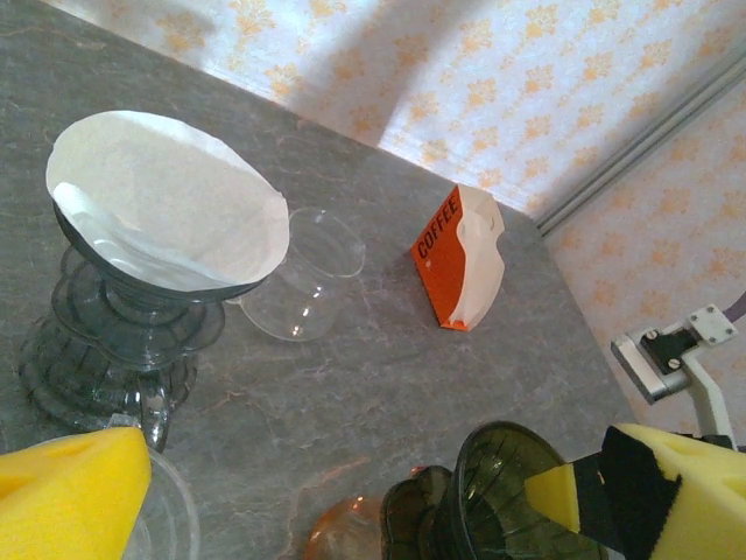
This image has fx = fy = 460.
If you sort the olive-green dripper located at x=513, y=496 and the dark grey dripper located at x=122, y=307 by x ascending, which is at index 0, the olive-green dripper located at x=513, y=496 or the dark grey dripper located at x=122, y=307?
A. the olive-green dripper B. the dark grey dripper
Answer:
B
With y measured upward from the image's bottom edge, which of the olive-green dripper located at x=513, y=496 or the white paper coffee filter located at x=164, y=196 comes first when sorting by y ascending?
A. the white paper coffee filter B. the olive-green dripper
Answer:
B
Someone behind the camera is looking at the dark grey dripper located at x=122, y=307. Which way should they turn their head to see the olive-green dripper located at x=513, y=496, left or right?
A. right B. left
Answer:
A
